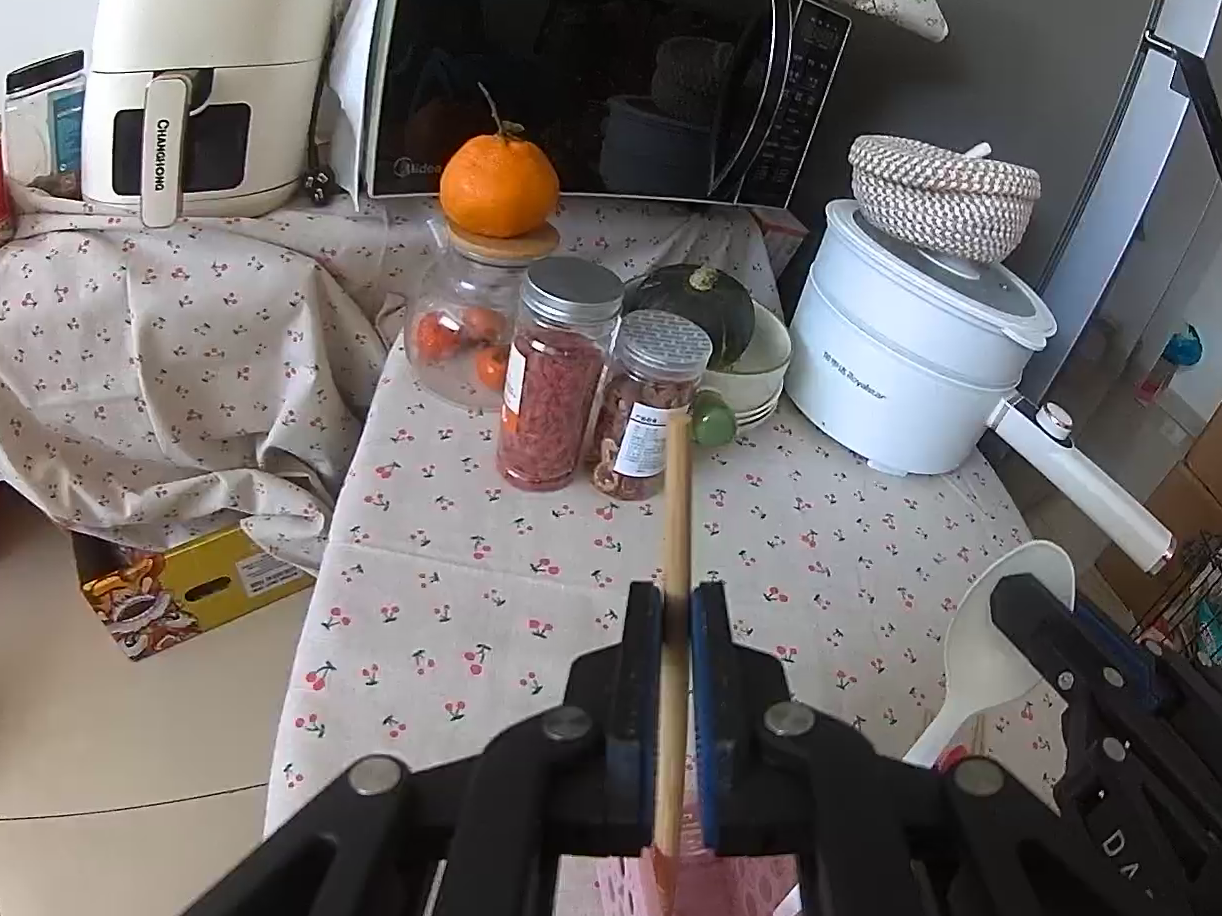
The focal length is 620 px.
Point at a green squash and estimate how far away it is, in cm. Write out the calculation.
Pixel: (703, 294)
Edges: (646, 275), (750, 340)
Size in pixels = sqrt((750 - 646)^2 + (340 - 275)^2) = 123 px
Real size: about 9.7 cm
Distance from the camera = focal length * real size / size in pixels = 620 * 9.7 / 123 = 48.9 cm
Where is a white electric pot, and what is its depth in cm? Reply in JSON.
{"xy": [914, 343], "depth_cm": 44.5}
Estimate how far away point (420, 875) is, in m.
0.061
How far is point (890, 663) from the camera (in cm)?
37.2
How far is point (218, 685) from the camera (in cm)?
48.2
